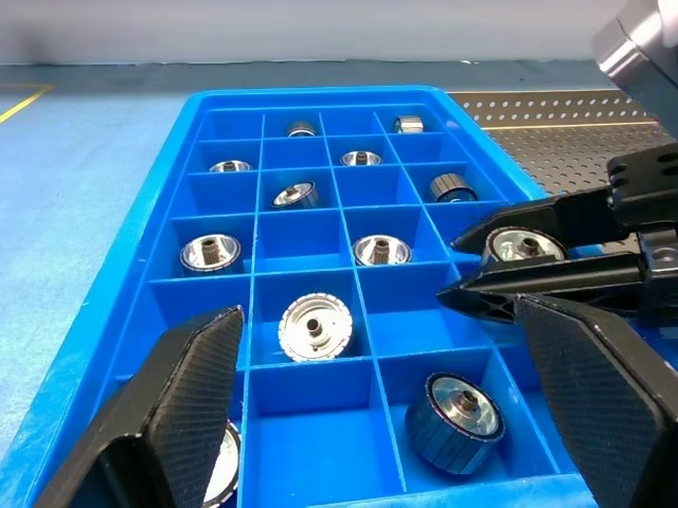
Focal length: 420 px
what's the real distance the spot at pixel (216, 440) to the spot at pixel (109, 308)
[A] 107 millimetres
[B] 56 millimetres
A
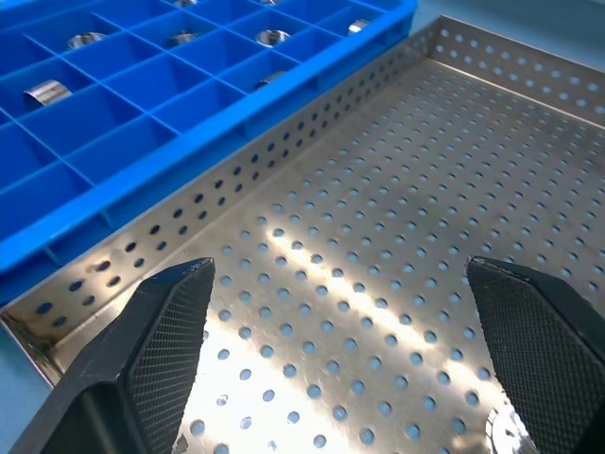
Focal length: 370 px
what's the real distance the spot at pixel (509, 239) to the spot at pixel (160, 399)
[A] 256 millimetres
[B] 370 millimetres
A
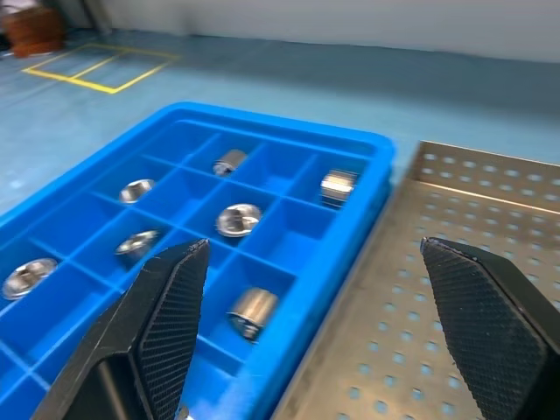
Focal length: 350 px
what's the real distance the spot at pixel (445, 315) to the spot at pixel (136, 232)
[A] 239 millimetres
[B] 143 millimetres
A
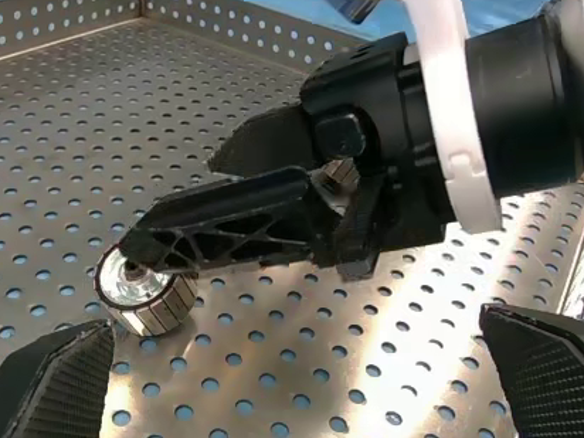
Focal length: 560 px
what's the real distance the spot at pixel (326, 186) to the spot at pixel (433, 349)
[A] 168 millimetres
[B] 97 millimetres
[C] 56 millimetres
B
